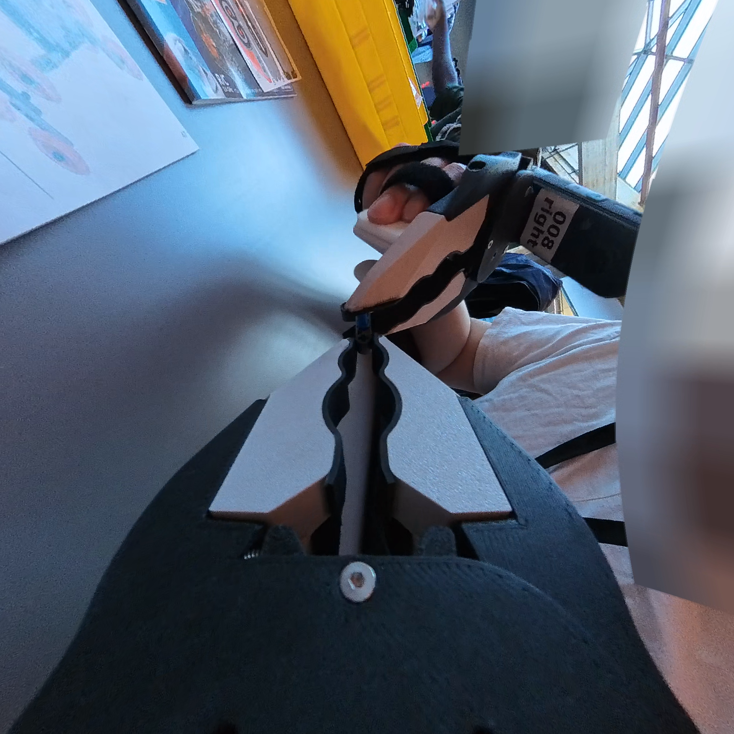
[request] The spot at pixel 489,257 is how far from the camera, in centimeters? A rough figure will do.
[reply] 21 centimeters
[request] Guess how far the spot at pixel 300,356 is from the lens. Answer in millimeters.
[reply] 222 millimeters
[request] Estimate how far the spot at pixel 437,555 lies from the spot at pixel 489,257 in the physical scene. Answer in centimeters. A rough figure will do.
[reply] 20 centimeters
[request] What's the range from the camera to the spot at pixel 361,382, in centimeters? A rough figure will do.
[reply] 30 centimeters
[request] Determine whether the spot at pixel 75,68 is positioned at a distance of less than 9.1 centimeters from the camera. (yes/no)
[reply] No
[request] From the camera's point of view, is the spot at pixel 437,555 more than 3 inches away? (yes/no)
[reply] No
